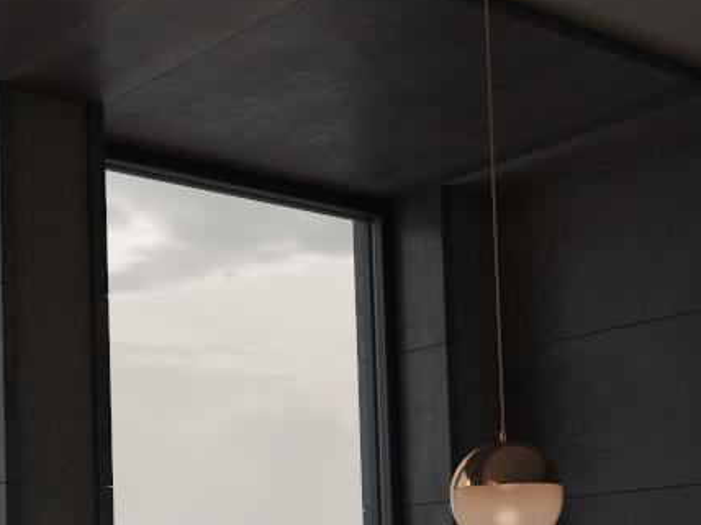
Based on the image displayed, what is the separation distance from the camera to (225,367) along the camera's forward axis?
16.9 ft

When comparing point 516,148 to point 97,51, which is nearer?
point 97,51

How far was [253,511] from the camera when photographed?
5113 millimetres

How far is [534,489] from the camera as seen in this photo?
3.04 metres

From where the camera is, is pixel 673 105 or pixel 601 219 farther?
pixel 601 219

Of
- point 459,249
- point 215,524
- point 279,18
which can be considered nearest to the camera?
point 279,18

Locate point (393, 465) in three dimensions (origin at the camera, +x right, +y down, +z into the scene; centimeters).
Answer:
(17, 77, 559)

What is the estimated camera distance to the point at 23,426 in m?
4.22

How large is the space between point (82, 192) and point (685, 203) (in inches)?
83.1

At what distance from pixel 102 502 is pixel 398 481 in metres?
1.59

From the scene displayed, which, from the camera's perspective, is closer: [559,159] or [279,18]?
[279,18]

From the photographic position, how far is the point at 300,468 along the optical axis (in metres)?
5.31

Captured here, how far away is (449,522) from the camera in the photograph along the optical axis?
539 cm

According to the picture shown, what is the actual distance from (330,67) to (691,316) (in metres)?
1.61

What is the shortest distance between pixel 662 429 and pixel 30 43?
2.54 metres

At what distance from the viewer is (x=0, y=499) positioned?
4.12 meters

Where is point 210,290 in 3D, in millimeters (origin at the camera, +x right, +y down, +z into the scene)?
(-495, 95, 5191)

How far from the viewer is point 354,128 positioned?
502cm

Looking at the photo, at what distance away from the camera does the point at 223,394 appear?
16.8 feet

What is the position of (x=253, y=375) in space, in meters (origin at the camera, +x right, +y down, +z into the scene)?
(-0.35, 0.40, 5.25)

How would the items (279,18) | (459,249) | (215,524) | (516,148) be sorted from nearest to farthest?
(279,18), (215,524), (516,148), (459,249)

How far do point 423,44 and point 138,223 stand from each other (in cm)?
123

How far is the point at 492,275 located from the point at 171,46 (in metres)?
2.03
